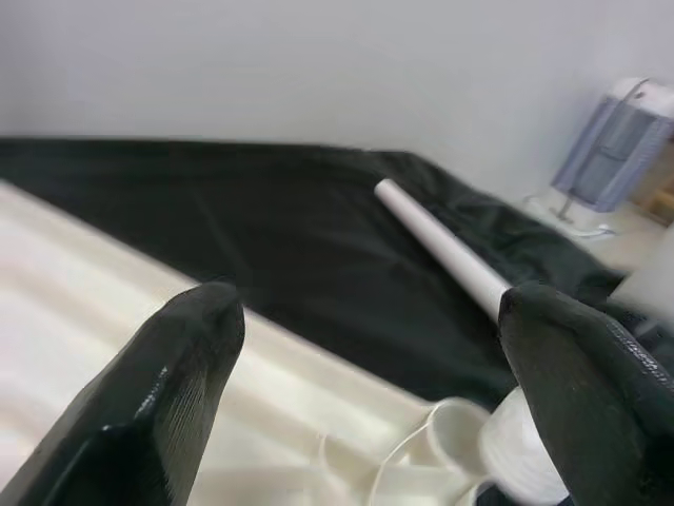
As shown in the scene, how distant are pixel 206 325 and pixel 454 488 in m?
0.17

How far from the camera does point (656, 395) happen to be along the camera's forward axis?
0.06 m

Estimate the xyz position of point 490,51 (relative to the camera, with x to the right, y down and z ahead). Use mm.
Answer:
(275, -374, 787)

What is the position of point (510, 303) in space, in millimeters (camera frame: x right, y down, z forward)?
(38, 11, 97)

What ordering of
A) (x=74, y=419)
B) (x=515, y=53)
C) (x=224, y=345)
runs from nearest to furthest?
1. (x=74, y=419)
2. (x=224, y=345)
3. (x=515, y=53)

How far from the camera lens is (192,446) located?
0.230 ft

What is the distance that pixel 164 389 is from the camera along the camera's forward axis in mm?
60

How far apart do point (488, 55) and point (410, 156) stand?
25.5 centimetres

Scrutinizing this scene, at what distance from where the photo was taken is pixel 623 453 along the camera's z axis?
61 millimetres

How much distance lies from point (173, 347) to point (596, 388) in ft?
0.22

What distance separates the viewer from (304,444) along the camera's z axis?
21.6 cm

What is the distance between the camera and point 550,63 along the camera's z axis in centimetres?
85.2

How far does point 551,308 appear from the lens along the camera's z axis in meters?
0.08

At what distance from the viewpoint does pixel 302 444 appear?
215 mm

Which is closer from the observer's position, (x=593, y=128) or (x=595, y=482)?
(x=595, y=482)

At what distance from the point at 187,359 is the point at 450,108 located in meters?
0.84

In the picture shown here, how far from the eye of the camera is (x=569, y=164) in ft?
3.46

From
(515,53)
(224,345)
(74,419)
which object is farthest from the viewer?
(515,53)

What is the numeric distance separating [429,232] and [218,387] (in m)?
0.42

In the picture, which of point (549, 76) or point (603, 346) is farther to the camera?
point (549, 76)

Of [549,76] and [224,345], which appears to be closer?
[224,345]

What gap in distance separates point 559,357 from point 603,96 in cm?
111.2

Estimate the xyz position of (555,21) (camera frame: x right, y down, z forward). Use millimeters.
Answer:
(404, -438, 802)
